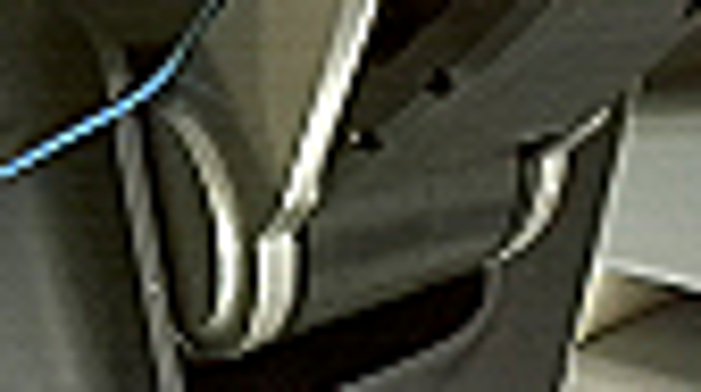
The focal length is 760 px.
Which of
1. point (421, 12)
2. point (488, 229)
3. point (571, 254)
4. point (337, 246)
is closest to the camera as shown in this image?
point (421, 12)

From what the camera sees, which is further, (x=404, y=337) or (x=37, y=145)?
(x=404, y=337)

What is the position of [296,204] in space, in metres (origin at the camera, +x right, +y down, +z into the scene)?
(-0.019, 0.003, 0.268)

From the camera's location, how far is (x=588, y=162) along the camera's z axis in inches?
21.39

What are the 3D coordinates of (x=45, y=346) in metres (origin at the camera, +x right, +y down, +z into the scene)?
(-0.133, 0.066, 0.313)

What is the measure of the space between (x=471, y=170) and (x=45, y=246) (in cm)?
18.8

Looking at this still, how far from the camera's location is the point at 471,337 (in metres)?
0.441

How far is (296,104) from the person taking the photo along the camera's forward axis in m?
0.252

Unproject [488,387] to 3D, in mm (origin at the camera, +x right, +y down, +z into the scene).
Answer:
(84, 120, 487)

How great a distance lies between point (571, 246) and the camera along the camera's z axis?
21.02 inches

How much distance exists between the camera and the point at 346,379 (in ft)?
1.290

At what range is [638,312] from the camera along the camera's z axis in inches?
46.25

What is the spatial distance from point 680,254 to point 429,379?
57.1cm

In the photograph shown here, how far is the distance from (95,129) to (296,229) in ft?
0.331

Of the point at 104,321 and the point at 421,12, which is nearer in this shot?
the point at 421,12

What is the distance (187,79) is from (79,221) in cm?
8.4

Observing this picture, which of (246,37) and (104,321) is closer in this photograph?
(246,37)

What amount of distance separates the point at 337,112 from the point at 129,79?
0.100 m

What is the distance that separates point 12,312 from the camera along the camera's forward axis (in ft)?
1.001

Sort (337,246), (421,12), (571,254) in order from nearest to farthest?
(421,12) → (337,246) → (571,254)

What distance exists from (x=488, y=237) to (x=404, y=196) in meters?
0.067

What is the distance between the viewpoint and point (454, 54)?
223mm

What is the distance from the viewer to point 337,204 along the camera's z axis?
0.295 m
